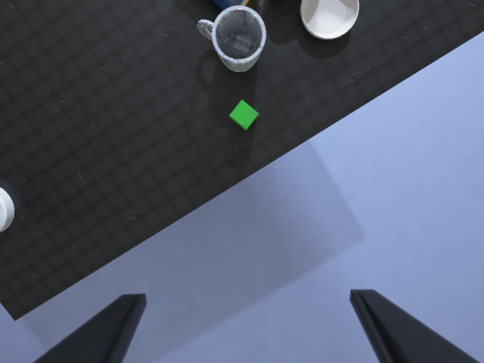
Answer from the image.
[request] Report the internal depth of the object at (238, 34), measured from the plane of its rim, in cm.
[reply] 8.4
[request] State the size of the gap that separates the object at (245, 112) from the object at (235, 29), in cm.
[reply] 4.6
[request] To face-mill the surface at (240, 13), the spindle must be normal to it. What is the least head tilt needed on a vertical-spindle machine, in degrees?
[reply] 88
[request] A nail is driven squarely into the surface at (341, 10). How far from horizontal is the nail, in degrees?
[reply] 90
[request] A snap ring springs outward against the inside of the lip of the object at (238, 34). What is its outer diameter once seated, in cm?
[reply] 6.2
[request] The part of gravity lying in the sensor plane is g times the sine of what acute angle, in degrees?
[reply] 8
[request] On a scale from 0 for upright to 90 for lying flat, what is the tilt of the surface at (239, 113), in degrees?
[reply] 90
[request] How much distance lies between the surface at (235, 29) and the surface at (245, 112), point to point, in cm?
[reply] 13.6
